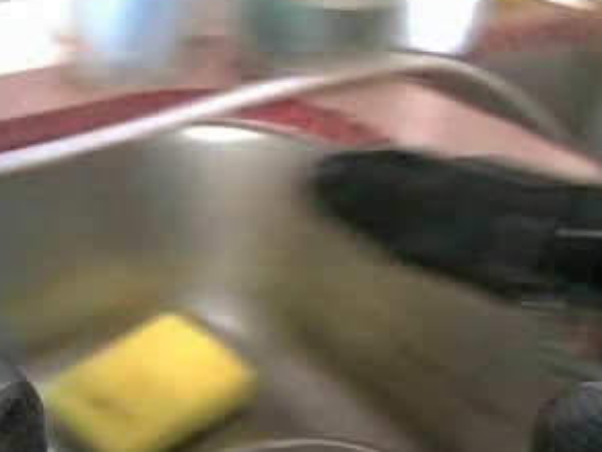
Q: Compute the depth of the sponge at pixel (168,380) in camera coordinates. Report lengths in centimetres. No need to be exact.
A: 44 cm
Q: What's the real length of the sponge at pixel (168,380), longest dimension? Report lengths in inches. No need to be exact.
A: 4 in
